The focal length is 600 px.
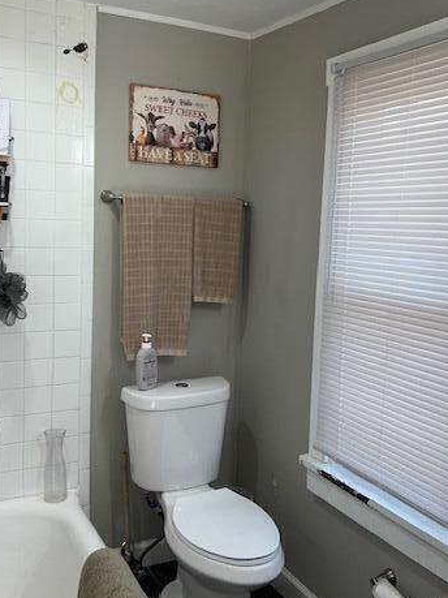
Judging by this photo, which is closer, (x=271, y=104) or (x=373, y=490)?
(x=373, y=490)

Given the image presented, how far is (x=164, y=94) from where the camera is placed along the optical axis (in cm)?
254

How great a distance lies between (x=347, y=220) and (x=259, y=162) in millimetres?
677

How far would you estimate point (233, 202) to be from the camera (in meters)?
2.67

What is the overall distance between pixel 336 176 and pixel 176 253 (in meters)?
0.77

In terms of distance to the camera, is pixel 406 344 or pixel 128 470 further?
pixel 128 470

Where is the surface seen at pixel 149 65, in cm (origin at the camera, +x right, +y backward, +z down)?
(-32, -250, -98)

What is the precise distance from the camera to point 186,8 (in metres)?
2.36

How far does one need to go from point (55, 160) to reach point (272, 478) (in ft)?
5.31

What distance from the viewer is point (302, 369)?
2441 mm

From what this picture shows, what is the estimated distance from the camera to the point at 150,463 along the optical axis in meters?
2.41

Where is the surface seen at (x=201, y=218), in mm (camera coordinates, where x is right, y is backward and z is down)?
(-99, -2607, -351)

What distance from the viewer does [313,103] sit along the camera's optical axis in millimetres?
2329

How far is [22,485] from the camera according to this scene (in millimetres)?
2444

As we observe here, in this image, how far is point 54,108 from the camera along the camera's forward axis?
2316 mm

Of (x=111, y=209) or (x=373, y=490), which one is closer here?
(x=373, y=490)

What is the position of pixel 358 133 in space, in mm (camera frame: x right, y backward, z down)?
(468, -2083, -574)

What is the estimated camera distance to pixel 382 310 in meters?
2.02

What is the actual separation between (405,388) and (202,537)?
862mm

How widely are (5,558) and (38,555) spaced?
0.12 metres

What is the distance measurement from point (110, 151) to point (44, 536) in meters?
1.54
